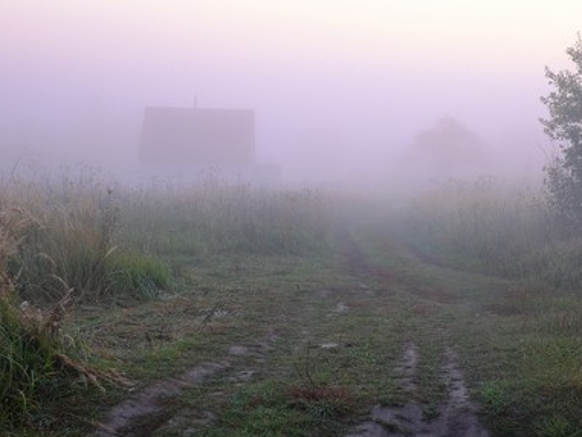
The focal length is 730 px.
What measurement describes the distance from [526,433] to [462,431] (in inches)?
16.5

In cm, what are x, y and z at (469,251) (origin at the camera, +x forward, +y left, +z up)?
(1511, -379, -70)

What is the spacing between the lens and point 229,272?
12.0 metres

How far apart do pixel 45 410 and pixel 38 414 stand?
0.10 m

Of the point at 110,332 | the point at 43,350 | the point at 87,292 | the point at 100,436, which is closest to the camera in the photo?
the point at 100,436

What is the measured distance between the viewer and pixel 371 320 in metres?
8.45

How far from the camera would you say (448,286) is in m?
11.4

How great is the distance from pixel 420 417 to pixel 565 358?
5.95 feet

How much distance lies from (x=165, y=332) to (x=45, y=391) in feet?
7.56

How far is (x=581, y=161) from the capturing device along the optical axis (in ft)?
51.9

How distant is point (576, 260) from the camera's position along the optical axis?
454 inches

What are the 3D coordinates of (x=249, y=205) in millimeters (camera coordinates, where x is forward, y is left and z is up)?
(19207, 1046, 320)

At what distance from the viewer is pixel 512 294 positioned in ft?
33.0

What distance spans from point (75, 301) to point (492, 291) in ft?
19.8

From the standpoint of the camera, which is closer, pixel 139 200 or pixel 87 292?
pixel 87 292

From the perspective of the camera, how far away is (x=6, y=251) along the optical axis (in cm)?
597

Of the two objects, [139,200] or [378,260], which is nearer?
[378,260]

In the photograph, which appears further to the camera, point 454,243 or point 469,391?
point 454,243

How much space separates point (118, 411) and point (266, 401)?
1003 mm

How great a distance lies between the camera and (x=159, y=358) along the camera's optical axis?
20.4ft

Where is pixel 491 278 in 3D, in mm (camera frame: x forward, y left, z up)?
(12170, -3429, -1037)

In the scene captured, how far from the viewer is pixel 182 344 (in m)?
6.77

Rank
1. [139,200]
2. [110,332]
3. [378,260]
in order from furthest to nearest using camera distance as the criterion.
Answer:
[139,200]
[378,260]
[110,332]
